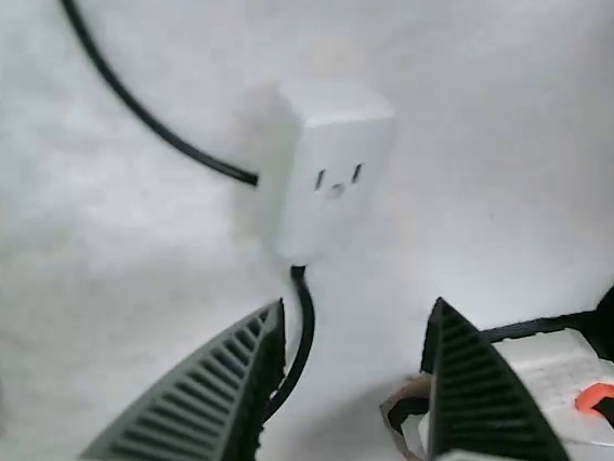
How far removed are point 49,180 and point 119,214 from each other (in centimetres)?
2.1

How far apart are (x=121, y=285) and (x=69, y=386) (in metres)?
0.065

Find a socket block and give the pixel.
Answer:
(329, 180)

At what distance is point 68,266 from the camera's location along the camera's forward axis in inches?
6.32

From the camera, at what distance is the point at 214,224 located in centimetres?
16.0

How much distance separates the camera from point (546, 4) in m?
0.133

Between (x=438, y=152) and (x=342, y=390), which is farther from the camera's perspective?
(x=342, y=390)

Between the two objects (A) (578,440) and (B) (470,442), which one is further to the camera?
(A) (578,440)

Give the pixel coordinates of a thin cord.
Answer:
[308,334]

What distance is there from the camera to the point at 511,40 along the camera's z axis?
0.138 m

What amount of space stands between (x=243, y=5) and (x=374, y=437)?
0.233m

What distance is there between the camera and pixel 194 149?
139 millimetres

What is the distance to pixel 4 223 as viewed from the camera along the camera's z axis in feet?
0.479

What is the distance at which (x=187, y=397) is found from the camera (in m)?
0.095

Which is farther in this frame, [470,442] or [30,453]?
[30,453]

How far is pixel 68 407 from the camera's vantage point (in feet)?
0.694

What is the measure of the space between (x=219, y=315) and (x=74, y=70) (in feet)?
0.331

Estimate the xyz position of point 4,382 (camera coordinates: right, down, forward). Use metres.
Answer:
(-0.119, 0.060, 0.194)

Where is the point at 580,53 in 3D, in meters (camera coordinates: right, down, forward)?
(0.080, -0.052, 0.144)
